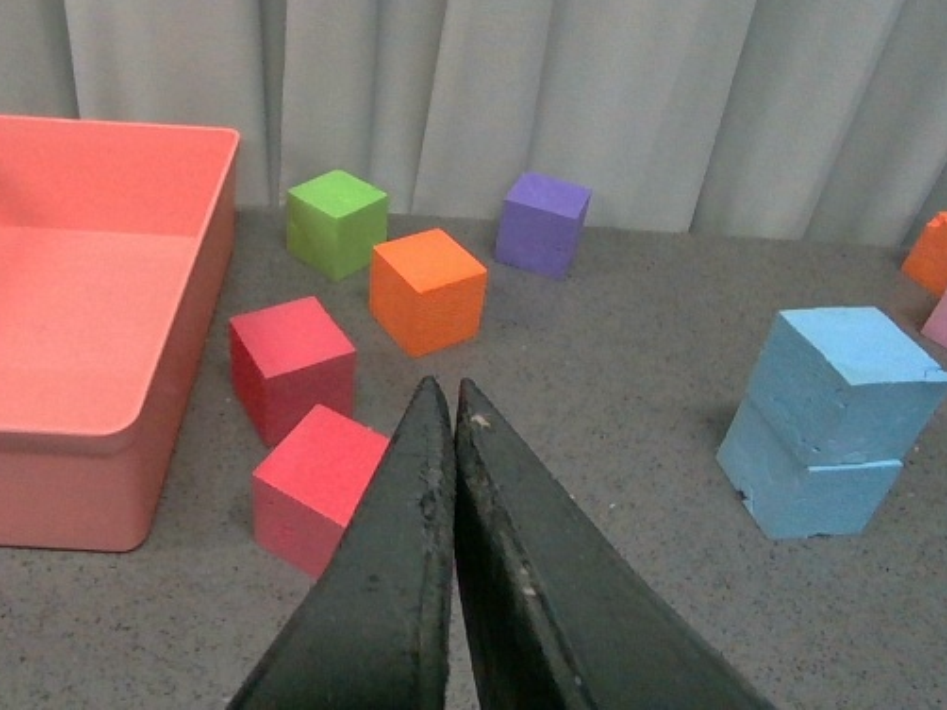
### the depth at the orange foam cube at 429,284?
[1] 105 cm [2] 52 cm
2

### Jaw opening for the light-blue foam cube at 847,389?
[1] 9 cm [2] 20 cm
1

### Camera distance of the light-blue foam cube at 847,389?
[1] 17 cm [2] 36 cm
2

